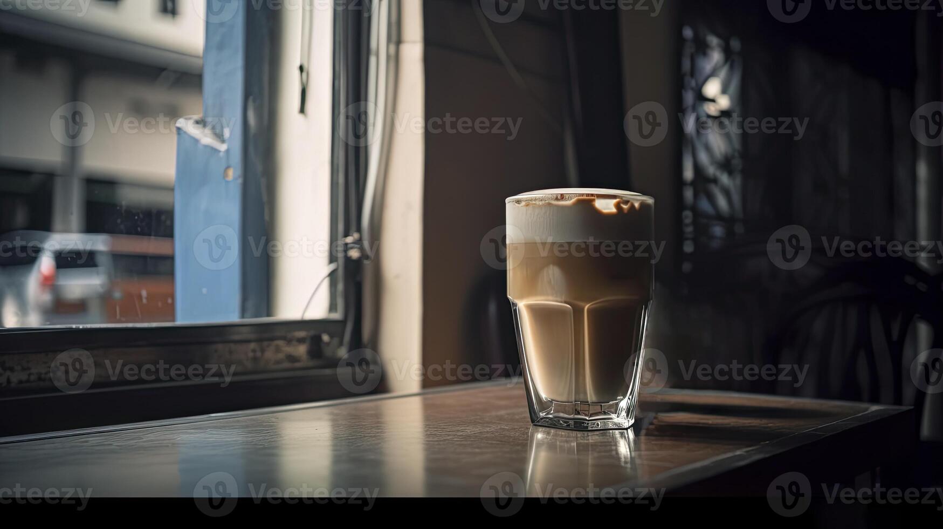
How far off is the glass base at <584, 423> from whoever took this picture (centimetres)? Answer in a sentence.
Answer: The glass base at <584, 423> sits 65.6 centimetres from the camera.
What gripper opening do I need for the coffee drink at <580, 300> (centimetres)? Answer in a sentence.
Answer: The coffee drink at <580, 300> is roughly 7.5 centimetres across.
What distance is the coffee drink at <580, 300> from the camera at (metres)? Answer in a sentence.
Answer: Looking through the camera, the coffee drink at <580, 300> is about 0.660 metres away.
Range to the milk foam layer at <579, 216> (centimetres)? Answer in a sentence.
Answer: From the lens, the milk foam layer at <579, 216> is about 66.0 centimetres away.
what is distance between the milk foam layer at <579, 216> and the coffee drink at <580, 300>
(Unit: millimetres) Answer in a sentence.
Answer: The coffee drink at <580, 300> lies at a distance from the milk foam layer at <579, 216> of about 45 millimetres.
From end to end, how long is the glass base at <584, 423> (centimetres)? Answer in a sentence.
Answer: In the real world, the longest dimension of the glass base at <584, 423> is about 5.2 centimetres.
